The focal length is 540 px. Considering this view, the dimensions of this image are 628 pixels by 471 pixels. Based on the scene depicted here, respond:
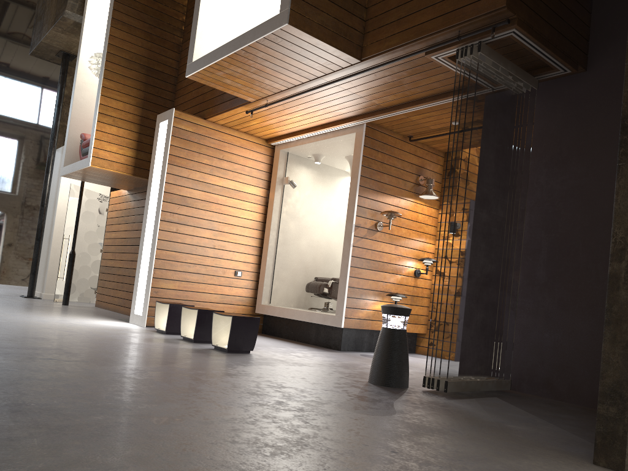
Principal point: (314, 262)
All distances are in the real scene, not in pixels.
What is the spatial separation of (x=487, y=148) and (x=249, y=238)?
4.57 meters

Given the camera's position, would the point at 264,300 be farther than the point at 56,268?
No

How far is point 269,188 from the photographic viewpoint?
8696 mm

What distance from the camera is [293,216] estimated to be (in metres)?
8.79

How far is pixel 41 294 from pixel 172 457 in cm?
1032

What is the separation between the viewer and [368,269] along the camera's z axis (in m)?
7.30

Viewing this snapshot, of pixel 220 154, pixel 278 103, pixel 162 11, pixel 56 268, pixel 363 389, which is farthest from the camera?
pixel 56 268

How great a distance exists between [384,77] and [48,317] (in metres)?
5.23

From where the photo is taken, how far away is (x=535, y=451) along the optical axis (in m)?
2.89

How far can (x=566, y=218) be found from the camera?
5.06 metres

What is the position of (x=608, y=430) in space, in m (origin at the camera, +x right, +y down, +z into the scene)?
(1.47, 0.84, 2.71)

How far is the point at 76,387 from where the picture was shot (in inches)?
124

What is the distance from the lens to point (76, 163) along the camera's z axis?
339 inches

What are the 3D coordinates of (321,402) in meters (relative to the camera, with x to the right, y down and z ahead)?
(0.05, 0.91, 3.54)

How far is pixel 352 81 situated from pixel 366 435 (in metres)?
4.27

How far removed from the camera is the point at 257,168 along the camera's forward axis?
8539mm

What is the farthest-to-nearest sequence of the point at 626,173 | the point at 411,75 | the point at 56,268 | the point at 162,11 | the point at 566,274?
the point at 56,268 > the point at 162,11 > the point at 411,75 > the point at 566,274 > the point at 626,173

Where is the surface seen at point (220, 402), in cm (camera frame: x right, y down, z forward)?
(-55, 82, 319)

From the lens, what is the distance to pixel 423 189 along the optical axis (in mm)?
7949

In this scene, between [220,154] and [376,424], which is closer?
[376,424]

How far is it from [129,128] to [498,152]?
19.3 feet

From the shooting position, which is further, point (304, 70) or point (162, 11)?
point (162, 11)

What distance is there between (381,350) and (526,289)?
1.69 m
